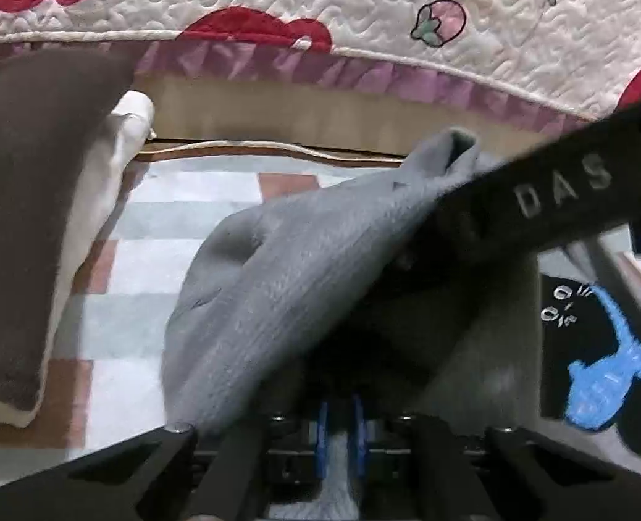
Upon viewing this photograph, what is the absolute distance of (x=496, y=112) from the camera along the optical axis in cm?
60.3

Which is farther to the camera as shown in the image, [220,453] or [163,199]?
[163,199]

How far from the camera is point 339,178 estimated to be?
54.4 cm

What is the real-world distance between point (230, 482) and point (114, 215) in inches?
15.56

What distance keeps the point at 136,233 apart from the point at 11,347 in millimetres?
222

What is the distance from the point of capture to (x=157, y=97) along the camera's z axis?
522 millimetres

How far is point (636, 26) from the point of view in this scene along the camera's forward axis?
53.5cm

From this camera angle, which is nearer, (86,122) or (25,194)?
(25,194)

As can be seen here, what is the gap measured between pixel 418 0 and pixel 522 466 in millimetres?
559

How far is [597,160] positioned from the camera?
0.260ft

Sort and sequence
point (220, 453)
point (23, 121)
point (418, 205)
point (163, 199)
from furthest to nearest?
point (163, 199) → point (23, 121) → point (418, 205) → point (220, 453)

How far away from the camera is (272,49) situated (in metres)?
0.491

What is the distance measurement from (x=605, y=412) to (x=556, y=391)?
0.130 ft

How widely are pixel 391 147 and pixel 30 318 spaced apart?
1.722 ft

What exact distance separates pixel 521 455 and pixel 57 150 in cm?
30.3

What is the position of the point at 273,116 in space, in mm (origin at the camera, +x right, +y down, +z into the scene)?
(-60, -185, 568)

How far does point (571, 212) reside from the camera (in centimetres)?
8.7

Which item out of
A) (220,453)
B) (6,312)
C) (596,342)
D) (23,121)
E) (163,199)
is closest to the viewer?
(220,453)

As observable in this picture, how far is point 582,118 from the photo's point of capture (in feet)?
2.056

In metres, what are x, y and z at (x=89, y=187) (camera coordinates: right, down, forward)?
(-0.189, -0.062, 0.340)

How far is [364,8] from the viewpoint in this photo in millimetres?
494

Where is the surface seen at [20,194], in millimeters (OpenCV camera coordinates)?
(-172, -40, 221)

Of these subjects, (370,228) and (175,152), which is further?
(175,152)
